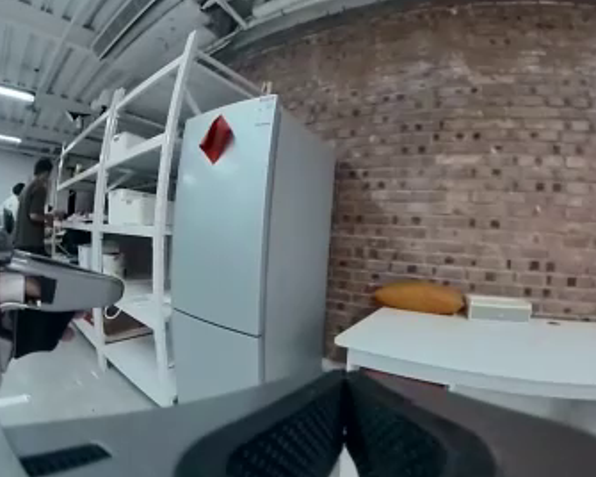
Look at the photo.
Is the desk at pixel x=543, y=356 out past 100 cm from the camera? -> Nope.
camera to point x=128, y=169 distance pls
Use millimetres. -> Around 1765 mm.
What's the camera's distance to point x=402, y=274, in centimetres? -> Around 121.7 cm.
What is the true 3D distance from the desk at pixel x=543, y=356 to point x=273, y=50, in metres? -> Around 2.304 m.
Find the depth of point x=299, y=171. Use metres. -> Around 1.070 m.
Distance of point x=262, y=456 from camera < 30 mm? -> Nope.
